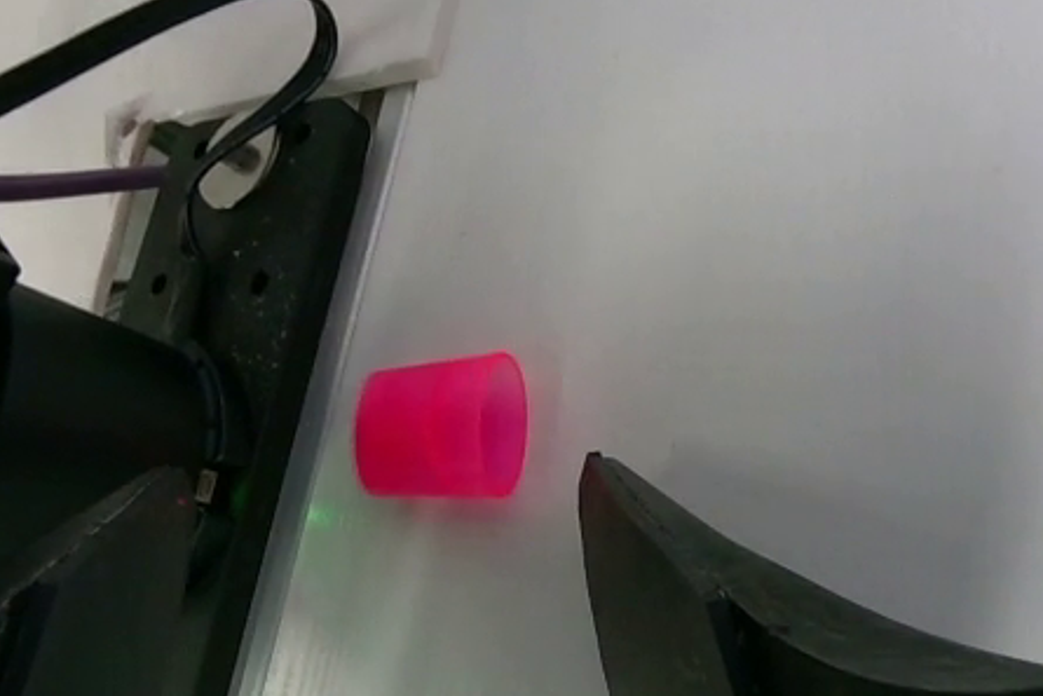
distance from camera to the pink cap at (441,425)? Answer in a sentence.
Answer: The estimated depth of the pink cap at (441,425) from the camera is 16.7 centimetres.
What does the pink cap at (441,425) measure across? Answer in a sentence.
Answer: Measured across, the pink cap at (441,425) comes to 3.2 centimetres.
